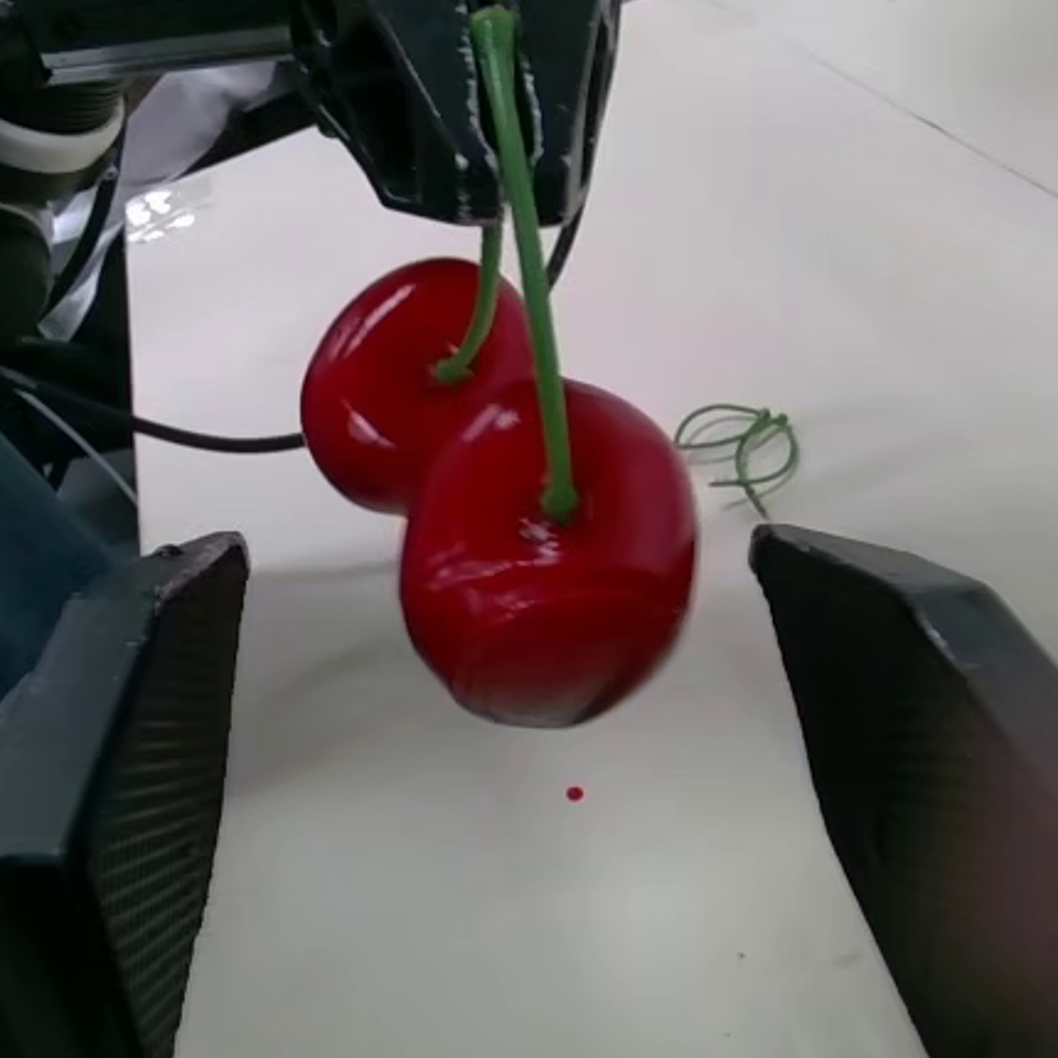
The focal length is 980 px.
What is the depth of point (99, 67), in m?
0.14
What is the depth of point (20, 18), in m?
0.13
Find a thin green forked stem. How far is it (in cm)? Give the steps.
Location: (495, 28)
Opposite edges: (491, 8), (559, 520)
Size in pixels = √((559 - 491)² + (520 - 8)²) = 516 px
Physical size ≈ 4.2 cm
Distance = focal length × physical size / size in pixels = 980 × 4.2 / 516 = 8.0 cm
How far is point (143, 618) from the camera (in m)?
0.08
